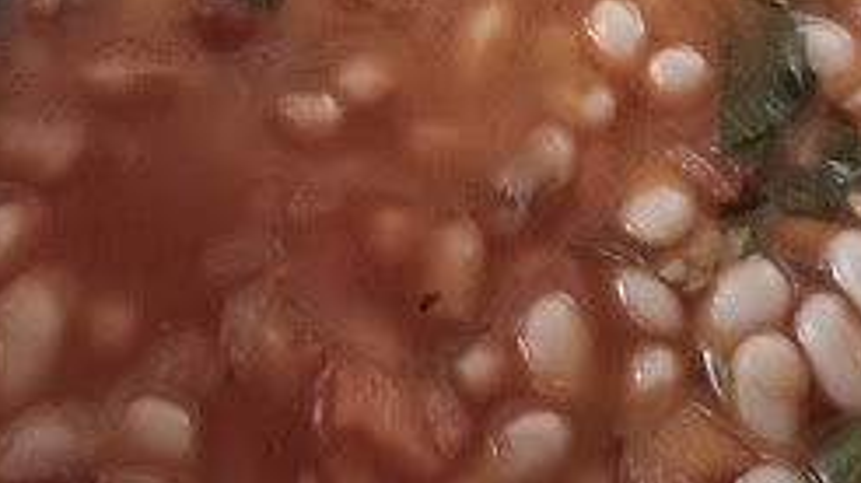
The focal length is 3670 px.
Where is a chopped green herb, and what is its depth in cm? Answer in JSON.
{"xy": [761, 82], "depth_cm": 37.3}
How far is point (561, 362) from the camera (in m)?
0.357
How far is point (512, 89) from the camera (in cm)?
37.3
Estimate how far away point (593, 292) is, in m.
0.364
